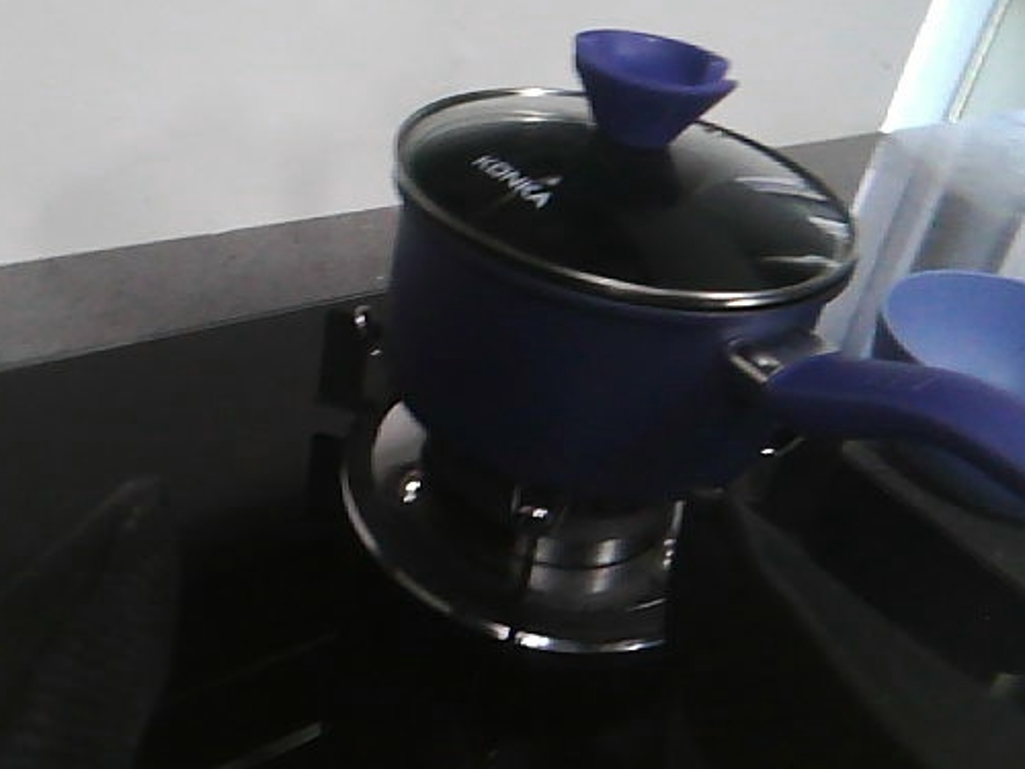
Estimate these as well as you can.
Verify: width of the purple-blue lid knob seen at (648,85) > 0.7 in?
Yes.

